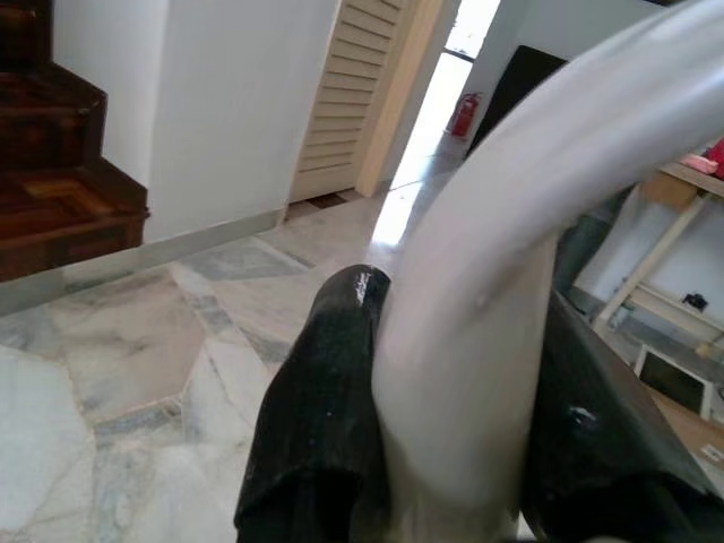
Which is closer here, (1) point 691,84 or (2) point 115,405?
(1) point 691,84

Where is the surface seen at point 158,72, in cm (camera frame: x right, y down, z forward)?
(-42.5, -40.2, 95.6)

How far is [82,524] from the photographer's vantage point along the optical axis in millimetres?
695

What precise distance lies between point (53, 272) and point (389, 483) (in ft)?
3.739

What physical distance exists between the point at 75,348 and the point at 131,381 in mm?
140

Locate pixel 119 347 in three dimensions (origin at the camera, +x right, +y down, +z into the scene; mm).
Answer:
(-515, 177, 969)

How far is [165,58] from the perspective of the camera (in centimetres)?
94.9

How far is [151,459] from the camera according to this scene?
0.802 metres

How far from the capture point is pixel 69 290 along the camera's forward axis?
40.92 inches

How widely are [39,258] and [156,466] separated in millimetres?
496

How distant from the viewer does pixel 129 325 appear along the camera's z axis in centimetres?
103.2

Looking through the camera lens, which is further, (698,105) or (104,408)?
(104,408)

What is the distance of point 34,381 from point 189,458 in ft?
1.072

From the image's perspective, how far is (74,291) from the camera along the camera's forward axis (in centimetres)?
105.0

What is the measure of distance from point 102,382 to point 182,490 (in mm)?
277

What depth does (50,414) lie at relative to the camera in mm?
810

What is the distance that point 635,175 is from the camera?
6.1 centimetres

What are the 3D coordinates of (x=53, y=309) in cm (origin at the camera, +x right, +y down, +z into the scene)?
(-67.3, 9.8, 99.5)

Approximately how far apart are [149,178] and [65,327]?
14.93 inches

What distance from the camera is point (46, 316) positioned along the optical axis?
3.196 ft

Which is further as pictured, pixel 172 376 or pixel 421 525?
pixel 172 376
